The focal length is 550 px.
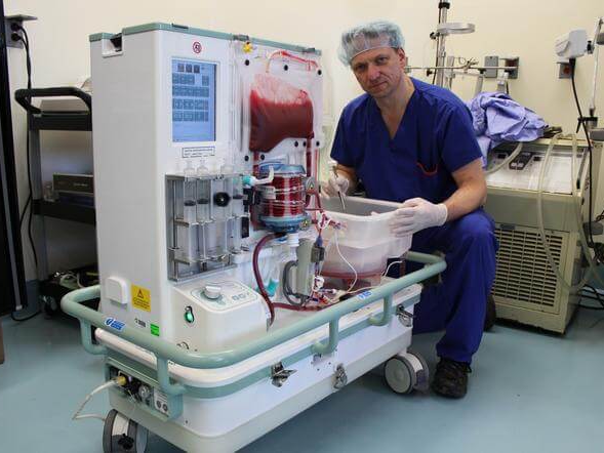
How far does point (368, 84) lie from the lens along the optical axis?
189cm

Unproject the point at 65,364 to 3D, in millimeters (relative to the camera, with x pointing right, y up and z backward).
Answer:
(-833, -485, -1929)

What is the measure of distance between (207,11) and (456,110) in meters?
1.65

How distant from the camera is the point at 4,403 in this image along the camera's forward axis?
168cm

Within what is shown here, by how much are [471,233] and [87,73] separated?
1786 millimetres

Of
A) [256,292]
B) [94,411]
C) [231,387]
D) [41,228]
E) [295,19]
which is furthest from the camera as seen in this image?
[295,19]

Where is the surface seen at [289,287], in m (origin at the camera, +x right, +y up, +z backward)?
(-0.03, -0.17, -1.52)

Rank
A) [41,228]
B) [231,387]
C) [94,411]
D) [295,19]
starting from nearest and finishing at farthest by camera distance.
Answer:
[231,387]
[94,411]
[41,228]
[295,19]

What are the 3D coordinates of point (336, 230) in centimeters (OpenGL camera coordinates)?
(10, -1, -161)

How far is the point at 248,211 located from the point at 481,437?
3.11ft

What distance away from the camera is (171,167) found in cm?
115

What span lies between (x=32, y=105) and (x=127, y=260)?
4.42 feet

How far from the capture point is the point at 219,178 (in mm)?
1206

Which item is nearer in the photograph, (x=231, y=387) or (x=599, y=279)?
(x=231, y=387)

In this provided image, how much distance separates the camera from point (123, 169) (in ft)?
3.95

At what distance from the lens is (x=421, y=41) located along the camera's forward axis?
10.9 feet

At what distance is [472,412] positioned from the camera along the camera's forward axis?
174 centimetres

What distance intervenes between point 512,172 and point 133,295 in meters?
1.79

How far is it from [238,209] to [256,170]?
0.40ft

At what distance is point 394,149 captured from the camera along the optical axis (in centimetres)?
200

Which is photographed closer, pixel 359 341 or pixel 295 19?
pixel 359 341

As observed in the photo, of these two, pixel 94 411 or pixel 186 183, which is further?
pixel 94 411

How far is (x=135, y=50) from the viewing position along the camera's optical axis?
1.12 metres
